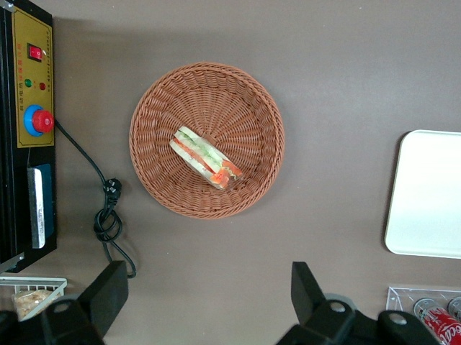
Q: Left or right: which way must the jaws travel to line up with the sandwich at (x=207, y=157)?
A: left
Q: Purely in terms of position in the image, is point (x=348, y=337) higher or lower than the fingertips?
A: lower
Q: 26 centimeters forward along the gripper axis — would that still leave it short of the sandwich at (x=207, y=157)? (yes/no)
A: yes
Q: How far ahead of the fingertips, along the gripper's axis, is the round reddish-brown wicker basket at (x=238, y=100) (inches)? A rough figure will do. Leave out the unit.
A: 16
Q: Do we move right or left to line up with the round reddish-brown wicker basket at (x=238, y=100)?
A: right
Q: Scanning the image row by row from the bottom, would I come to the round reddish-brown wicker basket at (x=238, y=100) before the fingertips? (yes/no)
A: no
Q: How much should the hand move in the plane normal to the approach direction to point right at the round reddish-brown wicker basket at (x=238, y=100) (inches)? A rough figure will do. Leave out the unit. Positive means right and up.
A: [1, 5]
